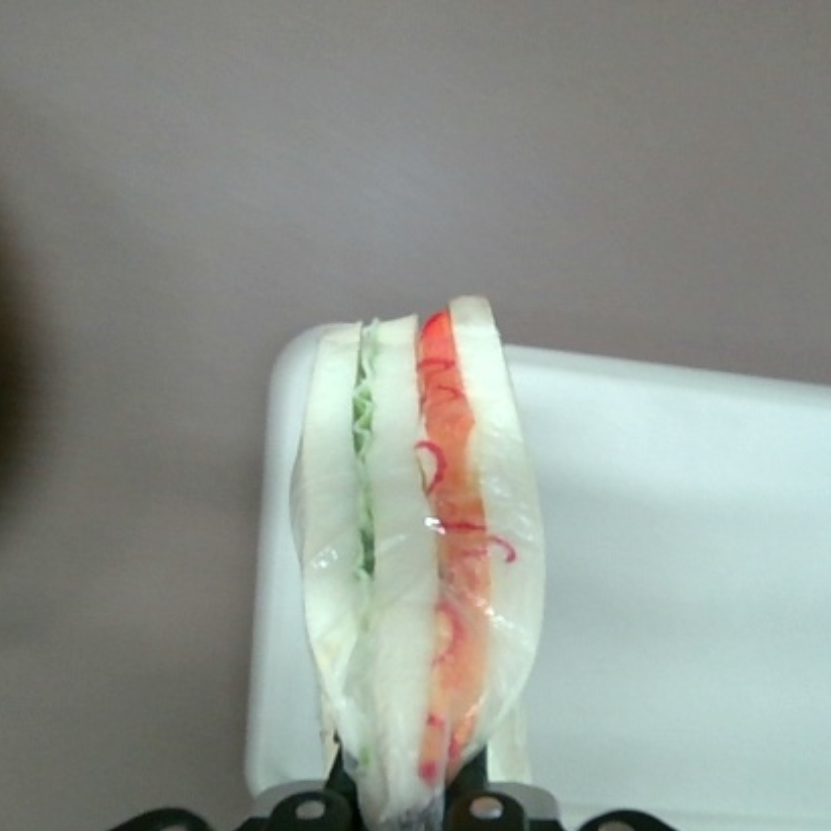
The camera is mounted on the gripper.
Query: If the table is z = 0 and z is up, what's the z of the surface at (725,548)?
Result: ~0mm
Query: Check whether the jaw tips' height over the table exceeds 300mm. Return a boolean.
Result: False
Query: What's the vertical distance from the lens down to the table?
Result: ~384mm
